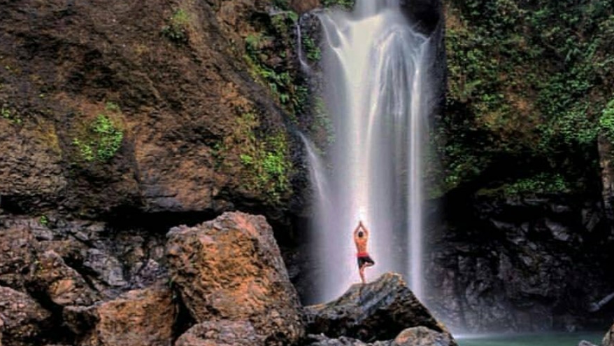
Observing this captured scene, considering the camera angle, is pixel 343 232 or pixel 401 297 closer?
pixel 401 297

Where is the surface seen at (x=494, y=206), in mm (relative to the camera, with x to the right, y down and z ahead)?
(5122, 926, 18572)

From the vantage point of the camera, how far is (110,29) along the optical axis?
638 inches

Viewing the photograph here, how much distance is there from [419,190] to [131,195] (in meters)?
7.82

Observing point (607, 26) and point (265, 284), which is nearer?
point (265, 284)

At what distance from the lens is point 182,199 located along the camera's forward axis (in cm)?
1571

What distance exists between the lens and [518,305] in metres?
19.2

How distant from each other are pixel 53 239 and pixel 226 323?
5312mm

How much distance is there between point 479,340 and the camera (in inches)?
639

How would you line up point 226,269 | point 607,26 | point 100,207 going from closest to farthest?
1. point 226,269
2. point 100,207
3. point 607,26

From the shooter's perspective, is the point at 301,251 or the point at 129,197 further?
the point at 301,251

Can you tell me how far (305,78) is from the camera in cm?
2009

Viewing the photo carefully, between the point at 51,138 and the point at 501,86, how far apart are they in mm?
11523

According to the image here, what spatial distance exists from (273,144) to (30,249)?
266 inches

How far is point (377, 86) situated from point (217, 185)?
20.6 ft

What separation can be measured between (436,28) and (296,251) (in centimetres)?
812

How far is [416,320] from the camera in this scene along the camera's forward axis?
1218 cm

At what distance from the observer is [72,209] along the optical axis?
14.9 m

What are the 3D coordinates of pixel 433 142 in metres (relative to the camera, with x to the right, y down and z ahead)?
(3.52, -0.85, 19.05)

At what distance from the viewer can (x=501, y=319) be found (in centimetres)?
1927

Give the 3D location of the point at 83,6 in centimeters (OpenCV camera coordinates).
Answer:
(-517, -385, 1619)

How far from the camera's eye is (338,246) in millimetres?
18454

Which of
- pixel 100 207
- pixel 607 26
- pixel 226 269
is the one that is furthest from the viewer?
pixel 607 26
